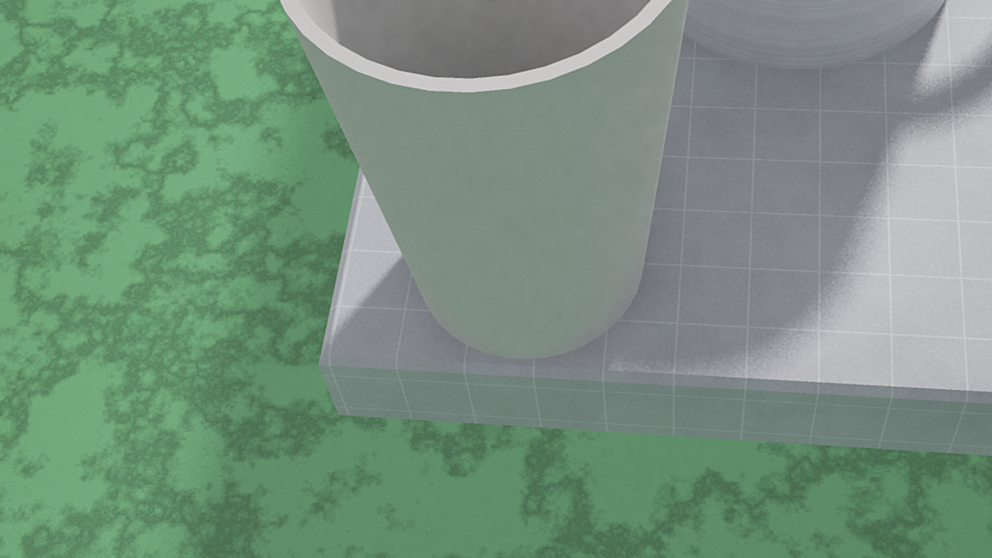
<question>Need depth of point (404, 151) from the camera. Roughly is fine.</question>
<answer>28cm</answer>
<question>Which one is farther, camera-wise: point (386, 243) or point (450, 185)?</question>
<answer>point (386, 243)</answer>
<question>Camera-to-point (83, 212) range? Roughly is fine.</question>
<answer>136cm</answer>
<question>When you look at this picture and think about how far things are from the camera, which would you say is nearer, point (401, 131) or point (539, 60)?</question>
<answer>point (401, 131)</answer>
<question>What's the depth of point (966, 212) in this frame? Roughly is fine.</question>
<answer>37cm</answer>
